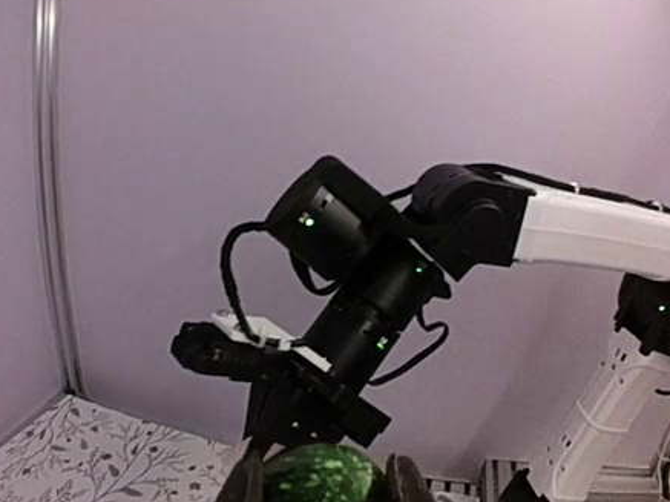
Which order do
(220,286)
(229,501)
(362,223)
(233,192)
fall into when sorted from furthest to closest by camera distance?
(220,286)
(233,192)
(362,223)
(229,501)

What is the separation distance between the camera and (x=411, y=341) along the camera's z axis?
715mm

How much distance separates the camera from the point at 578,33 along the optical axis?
1.828ft

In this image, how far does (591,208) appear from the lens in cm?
35.8

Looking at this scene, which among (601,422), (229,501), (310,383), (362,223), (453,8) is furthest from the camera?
(453,8)

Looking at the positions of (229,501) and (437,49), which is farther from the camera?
(437,49)

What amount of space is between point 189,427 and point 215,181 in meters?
0.432

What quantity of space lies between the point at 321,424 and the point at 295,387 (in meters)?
0.035

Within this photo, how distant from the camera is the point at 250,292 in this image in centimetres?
74.4

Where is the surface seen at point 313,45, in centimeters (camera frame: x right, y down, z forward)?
(-2.7, -26.1, 62.9)

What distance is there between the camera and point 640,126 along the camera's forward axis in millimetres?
572

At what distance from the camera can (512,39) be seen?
1.895 ft

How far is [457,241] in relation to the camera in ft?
1.097

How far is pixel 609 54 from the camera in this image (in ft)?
1.823

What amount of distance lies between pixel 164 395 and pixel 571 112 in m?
0.755

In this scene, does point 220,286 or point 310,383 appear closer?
point 310,383

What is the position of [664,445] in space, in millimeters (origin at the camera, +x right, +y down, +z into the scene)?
(510, 310, 667)

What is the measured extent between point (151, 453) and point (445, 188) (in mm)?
621

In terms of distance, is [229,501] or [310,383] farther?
[310,383]

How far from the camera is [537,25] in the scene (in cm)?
56.6

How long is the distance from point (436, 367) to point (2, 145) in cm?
71.3

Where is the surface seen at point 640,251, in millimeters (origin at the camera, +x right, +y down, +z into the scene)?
(246, 3, 374)

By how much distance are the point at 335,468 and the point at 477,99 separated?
1.947 feet
